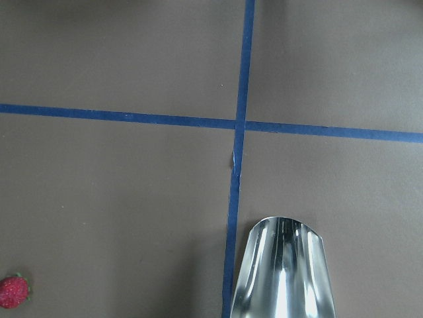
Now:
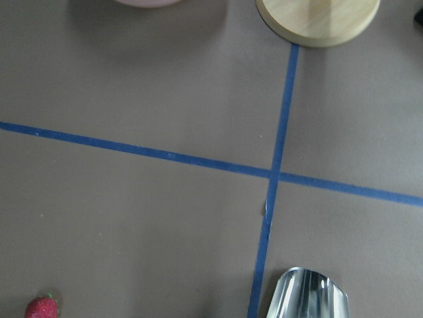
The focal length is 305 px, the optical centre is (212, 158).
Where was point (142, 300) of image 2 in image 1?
[115, 268]
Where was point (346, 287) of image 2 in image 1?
[321, 230]
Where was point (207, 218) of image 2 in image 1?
[173, 178]
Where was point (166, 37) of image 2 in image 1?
out of view
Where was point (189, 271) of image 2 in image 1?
[160, 233]
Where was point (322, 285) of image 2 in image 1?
[296, 231]
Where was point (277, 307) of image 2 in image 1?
[251, 257]
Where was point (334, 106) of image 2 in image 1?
[298, 43]
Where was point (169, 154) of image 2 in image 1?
[126, 114]
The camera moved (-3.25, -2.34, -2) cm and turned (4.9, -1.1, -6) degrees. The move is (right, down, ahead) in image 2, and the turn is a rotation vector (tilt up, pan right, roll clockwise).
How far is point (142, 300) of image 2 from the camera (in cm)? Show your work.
Match in image 1: (115, 268)
Lens distortion: small
With the camera's turn undone = (115, 268) rotated by (-4.9, 1.1, 6) degrees = (106, 287)
Parallax in x = 106 − 142 = -36 px
Pixels from centre = 106 − 212 = -106 px
Depth = (focal length × move right − pixels from centre × move ahead) / parallax = (305 × (-3.25) − (-106) × (-2)) / (-36) = (-991.25 − 212) / (-36) = -1203.25 / (-36) = 33.4 cm
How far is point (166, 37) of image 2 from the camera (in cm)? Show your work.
Match in image 1: out of view, so can't triangulate
Depth ≈ 37.6 cm
